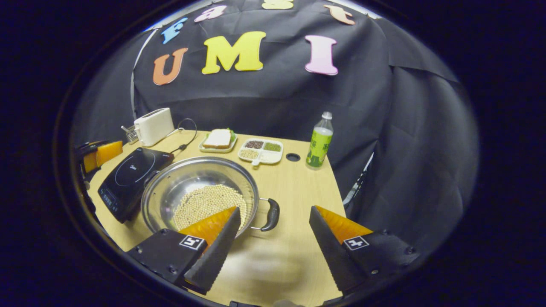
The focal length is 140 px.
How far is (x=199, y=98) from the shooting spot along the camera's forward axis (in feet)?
2.152

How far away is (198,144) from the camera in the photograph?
0.558 metres

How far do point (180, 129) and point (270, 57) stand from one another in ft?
2.222

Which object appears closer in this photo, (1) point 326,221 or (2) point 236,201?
(1) point 326,221

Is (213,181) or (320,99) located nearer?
(213,181)

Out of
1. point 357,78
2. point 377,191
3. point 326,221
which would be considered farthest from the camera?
point 377,191

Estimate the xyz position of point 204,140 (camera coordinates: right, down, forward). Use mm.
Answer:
(-310, -85, 556)

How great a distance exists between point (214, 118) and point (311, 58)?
66.1cm

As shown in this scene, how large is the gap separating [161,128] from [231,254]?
28.28 inches

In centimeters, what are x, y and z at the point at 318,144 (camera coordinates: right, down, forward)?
(13.8, -4.4, 40.8)

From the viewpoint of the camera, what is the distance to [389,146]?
546mm

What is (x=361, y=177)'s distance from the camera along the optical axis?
0.897m

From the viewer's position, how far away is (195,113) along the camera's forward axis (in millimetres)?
710

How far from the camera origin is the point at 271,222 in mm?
210

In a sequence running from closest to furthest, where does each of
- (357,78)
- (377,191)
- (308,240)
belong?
(308,240), (357,78), (377,191)

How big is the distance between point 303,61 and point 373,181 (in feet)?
2.871

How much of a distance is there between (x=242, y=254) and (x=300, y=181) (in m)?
0.294

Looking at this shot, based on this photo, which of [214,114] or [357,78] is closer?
[357,78]

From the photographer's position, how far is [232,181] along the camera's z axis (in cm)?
32.9

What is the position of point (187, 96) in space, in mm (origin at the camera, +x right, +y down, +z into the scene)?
(-523, -417, 632)

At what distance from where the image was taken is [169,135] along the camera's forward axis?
0.599 meters

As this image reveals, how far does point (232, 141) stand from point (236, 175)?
291mm

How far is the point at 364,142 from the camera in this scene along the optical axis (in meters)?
0.720
